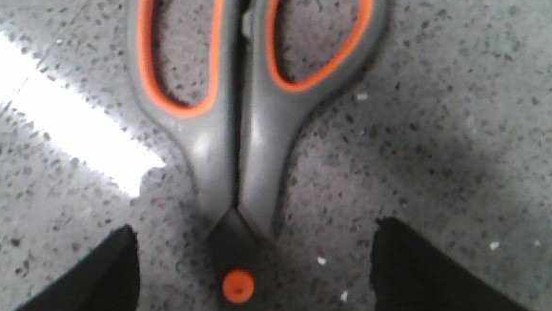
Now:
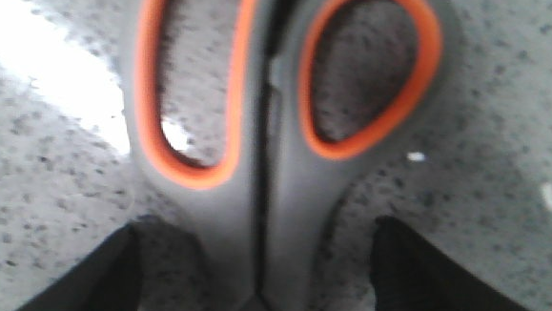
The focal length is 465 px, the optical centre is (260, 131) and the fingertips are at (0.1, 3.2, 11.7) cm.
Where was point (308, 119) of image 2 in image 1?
[272, 58]
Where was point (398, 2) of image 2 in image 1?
out of view
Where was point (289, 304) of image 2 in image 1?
[259, 215]
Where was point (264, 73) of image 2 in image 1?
[238, 24]
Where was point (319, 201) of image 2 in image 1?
[283, 127]
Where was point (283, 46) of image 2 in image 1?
[253, 3]
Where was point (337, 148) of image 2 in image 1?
[296, 84]
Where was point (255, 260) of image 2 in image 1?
[233, 180]
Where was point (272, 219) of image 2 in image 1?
[245, 144]
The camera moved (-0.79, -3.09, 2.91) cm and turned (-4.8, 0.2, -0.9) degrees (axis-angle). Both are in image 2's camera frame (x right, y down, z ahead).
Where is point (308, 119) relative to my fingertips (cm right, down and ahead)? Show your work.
Same point in image 1: (272, 58)
Lens distortion: small
Without the rotation = (272, 58) rotated by (4.8, -0.2, 0.9) degrees = (272, 18)
Parallax in y = 18 − 119 = -101 px
Pixels from centre = 18 − 131 = -113 px
Depth = (focal length × move down − pixels from centre × move ahead) ÷ parallax = (465 × (-3.09) − (-113) × 2.91) ÷ (-101) = (-1436.85 − (-328.83)) ÷ (-101) = -1108.02 ÷ (-101) = 11.0 cm
Right of the camera = (x − centre x) × depth ÷ focal length = (308 − 260) × 11.0 ÷ 465 = 1.1 cm
Down from the camera = (y − centre y) × depth ÷ focal length = (119 − 131) × 11.0 ÷ 465 = -0.3 cm
Offset = (right, down, depth) − fingertips = (1.1, -0.3, 11.0) − (0.1, 3.2, 11.7) = (1.0, -3.5, -0.7) cm
If I closed now, would that point be between the fingertips? no
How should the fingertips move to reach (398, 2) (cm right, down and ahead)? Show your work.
Same point in image 1: out of view, so can't triangulate
Depth by eye ≈ 11.2 cm
Right of the camera = (x − centre x) × depth ÷ focal length = (398 − 260) × 11.2 ÷ 465 = 3.3 cm
Down from the camera = (y − centre y) × depth ÷ focal length = (2 − 131) × 11.2 ÷ 465 = -3.1 cm
Offset = (right, down, depth) − fingertips = (3.3, -3.1, 11.2) − (0.1, 3.2, 11.7) = (3.2, -6.3, -0.5) cm
If I closed now, would that point be between the fingertips? no
